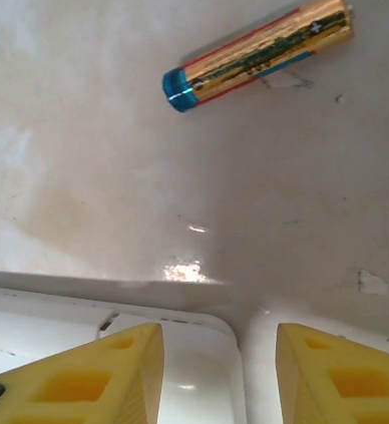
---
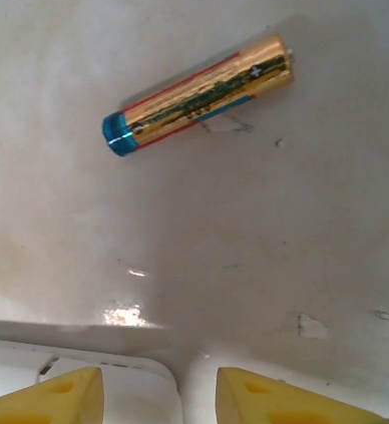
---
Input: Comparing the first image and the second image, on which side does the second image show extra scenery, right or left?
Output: right
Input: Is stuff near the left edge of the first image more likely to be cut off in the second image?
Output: yes
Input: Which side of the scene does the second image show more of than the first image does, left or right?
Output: right
